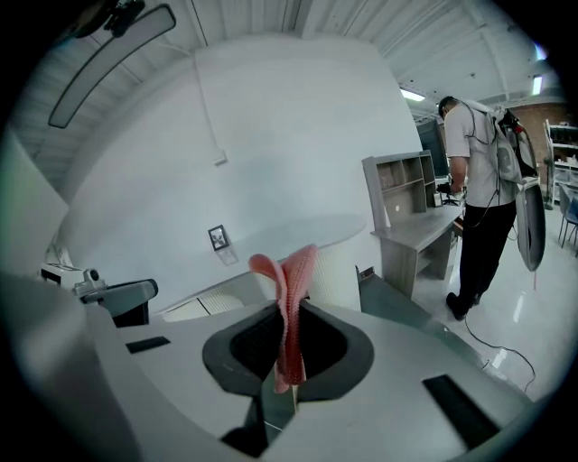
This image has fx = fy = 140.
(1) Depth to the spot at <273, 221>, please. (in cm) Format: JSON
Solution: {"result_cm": 93.6}
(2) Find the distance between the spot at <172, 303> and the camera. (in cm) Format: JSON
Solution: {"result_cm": 35.7}
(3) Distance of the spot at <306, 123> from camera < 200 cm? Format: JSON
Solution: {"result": true}
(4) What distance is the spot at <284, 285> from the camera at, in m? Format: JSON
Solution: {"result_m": 0.095}
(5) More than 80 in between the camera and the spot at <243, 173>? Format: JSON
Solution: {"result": false}
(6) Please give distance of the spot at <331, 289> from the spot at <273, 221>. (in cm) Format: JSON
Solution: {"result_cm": 57.8}
